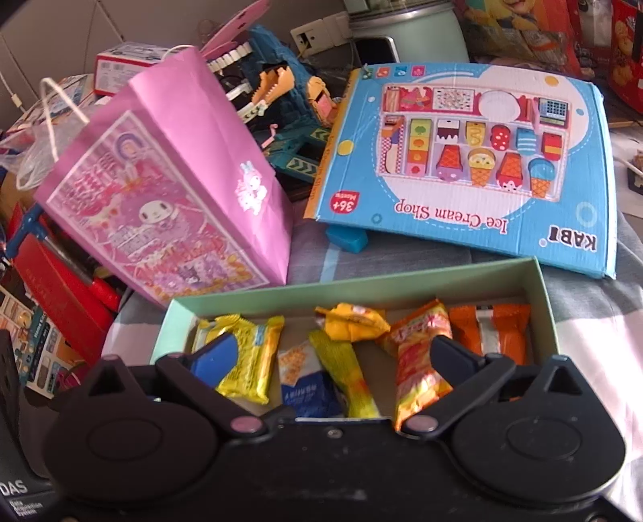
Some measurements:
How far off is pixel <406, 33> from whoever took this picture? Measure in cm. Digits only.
38.7
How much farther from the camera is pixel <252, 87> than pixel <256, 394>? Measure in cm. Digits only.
23.8
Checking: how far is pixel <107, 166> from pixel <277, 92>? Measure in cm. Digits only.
32.1
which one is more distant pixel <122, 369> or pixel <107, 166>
pixel <107, 166>
